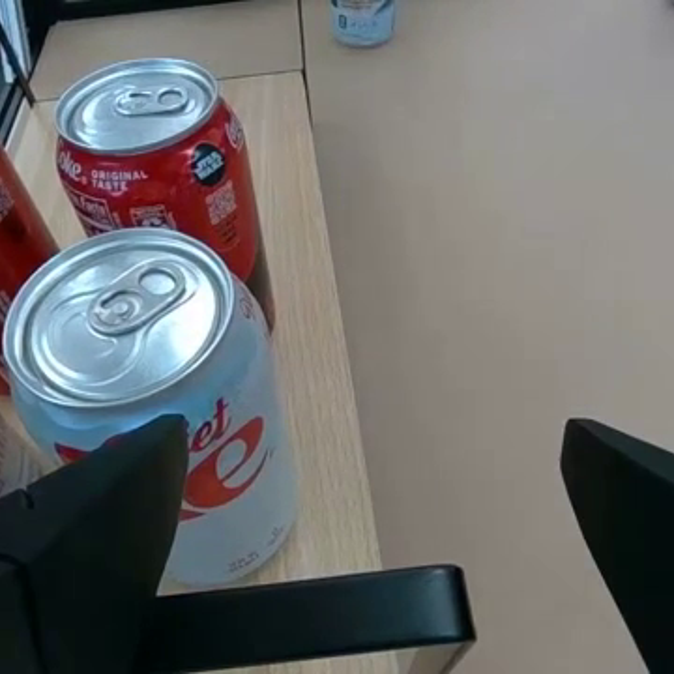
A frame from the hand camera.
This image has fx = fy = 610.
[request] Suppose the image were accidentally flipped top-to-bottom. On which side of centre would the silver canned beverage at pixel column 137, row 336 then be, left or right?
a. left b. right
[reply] a.
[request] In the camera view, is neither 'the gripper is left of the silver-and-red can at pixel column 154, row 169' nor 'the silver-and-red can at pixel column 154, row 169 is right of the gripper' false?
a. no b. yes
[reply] a.
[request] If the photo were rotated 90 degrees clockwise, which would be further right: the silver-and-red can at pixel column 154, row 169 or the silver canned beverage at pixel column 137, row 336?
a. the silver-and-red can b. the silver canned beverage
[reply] a.
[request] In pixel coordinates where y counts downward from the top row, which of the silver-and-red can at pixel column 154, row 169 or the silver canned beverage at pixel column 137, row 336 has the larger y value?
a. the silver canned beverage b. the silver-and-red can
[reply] a.
